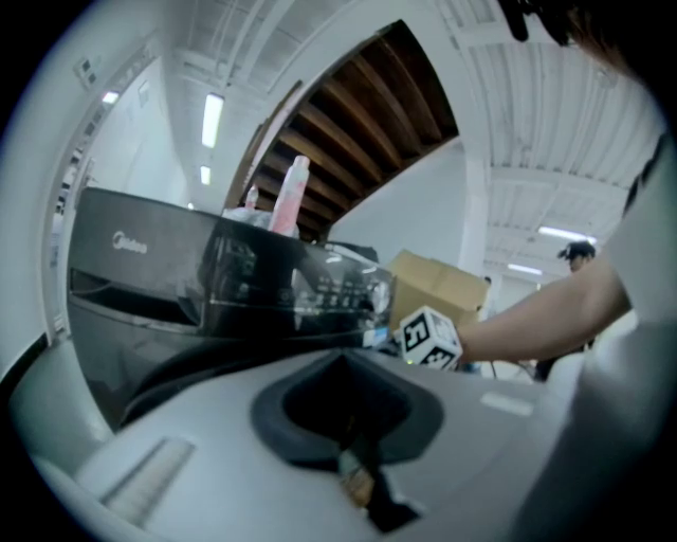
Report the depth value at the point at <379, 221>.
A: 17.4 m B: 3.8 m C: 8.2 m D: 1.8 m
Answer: D
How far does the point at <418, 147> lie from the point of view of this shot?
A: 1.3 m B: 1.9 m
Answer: A
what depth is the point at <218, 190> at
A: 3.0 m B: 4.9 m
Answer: A
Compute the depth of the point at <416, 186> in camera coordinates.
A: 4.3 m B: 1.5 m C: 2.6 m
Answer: B
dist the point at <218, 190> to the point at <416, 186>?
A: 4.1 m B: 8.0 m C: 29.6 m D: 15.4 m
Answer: A
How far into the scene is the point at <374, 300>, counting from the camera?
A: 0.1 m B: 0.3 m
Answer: B
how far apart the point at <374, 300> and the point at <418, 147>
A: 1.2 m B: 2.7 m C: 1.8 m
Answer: C
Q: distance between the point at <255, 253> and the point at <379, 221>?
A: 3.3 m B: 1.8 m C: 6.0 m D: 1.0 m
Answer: B
